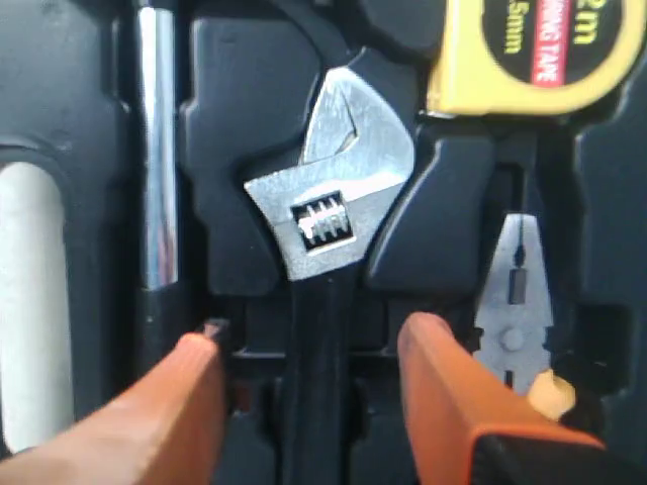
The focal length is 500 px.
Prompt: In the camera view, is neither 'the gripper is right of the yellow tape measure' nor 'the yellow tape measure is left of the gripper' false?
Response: No.

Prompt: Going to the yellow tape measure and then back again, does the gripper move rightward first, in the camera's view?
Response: Yes.

